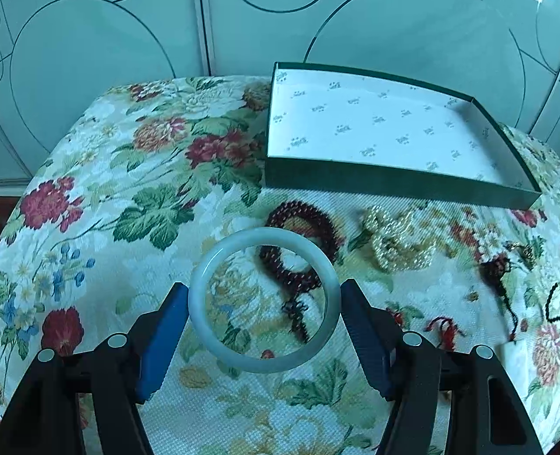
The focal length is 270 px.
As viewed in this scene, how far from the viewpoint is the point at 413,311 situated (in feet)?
0.557

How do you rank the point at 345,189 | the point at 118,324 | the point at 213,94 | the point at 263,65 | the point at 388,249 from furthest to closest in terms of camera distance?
the point at 263,65, the point at 213,94, the point at 345,189, the point at 388,249, the point at 118,324

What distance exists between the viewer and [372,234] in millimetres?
194

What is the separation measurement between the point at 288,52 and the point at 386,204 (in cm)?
30.2

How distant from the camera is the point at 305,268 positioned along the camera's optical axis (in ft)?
0.611

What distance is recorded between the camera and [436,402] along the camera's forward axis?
1.84 inches

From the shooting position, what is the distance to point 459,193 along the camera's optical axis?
21.6 centimetres

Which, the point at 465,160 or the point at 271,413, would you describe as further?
the point at 465,160

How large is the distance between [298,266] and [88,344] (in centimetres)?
16.6

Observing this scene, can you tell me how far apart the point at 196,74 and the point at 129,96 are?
12.6 centimetres

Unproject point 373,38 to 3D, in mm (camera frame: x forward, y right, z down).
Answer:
(325, 151, -292)

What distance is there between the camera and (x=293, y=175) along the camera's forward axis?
0.213m

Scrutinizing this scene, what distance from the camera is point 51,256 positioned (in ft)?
0.590

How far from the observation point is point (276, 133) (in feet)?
0.887

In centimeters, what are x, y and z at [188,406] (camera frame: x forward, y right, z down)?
(13.0, -5.3, 10.9)

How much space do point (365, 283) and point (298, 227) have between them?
0.216 feet

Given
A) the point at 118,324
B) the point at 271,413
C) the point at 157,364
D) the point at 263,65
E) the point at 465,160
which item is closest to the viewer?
the point at 157,364

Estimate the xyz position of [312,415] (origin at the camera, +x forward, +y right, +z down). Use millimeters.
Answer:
(131, 21, 112)

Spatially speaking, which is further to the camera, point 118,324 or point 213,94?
point 213,94

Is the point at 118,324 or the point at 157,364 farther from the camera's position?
the point at 118,324

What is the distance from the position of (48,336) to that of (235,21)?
1.498 feet

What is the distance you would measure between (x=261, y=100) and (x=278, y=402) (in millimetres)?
321

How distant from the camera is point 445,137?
0.292 m
